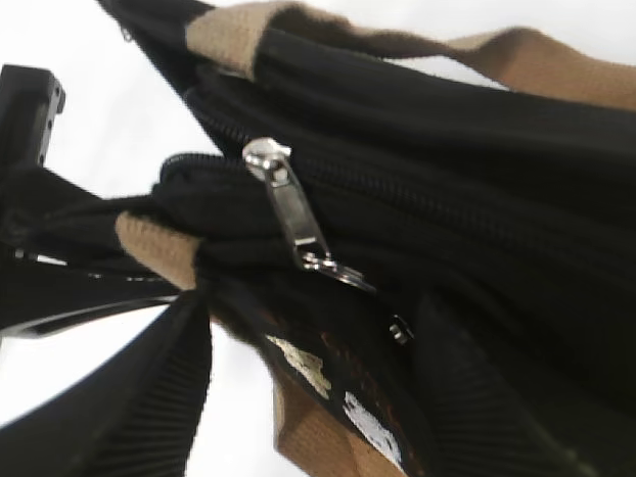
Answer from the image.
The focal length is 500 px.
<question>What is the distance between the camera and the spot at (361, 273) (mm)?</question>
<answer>112 mm.</answer>
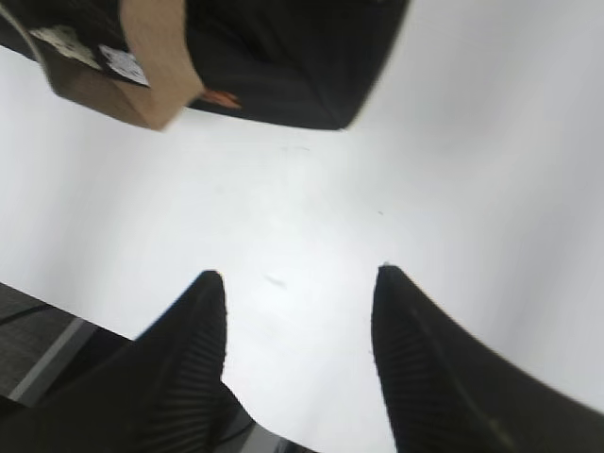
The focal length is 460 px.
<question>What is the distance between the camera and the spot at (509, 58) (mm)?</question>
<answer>285 mm.</answer>
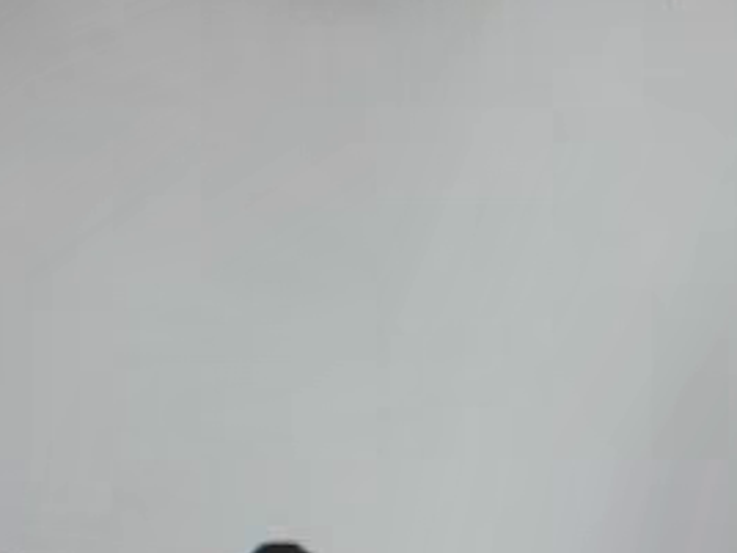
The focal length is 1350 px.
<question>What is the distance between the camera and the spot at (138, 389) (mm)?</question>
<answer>379 mm.</answer>
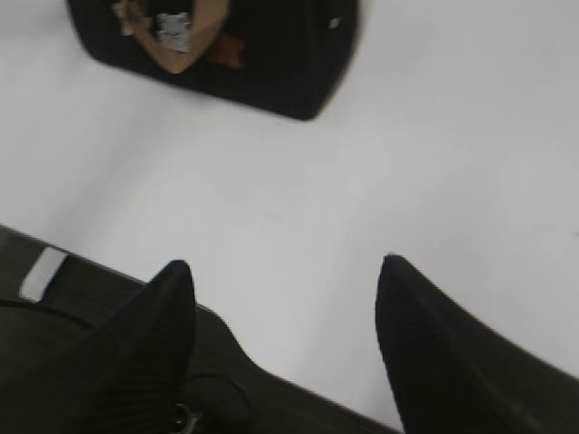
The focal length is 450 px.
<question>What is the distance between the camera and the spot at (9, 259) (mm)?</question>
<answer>1327 mm.</answer>
